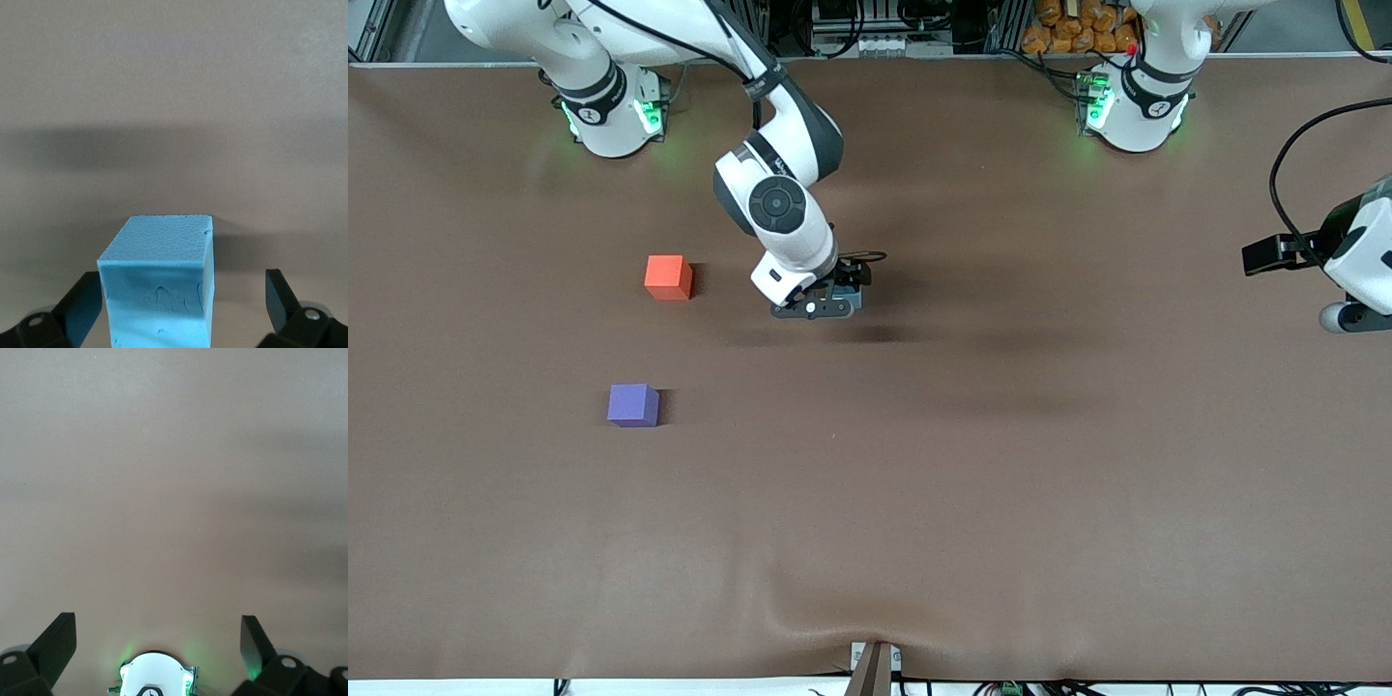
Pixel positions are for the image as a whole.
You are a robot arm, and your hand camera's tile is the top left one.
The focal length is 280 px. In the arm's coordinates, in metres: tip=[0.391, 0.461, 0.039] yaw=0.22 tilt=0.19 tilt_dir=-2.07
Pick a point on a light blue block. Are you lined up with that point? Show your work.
Light blue block: at (158, 283)
Spot straight below the gripper: (184, 277)
Gap right in the picture ≈ -0.006 m
Gap up in the picture ≈ 0.018 m (measured parallel to the ground, though from here the point appears below the landing spot)
Picture right, in the arm's axes = (cos(yaw), sin(yaw)) = (cos(0.22), sin(0.22)) = (0.976, 0.218)
Picture up, in the arm's axes = (-sin(yaw), cos(yaw)) = (-0.218, 0.976)
Move = gap right * picture right + gap up * picture up = -0.006 * (0.976, 0.218) + 0.018 * (-0.218, 0.976) = (-0.010, 0.016) m
Target = tip + move = (0.391, 0.461) + (-0.010, 0.016) = (0.381, 0.477) m
Length of the move = sqrt((-0.010)^2 + 0.016^2) = 0.019 m
Lined up (within 0.02 m)? 0.019 < 0.02, so yes
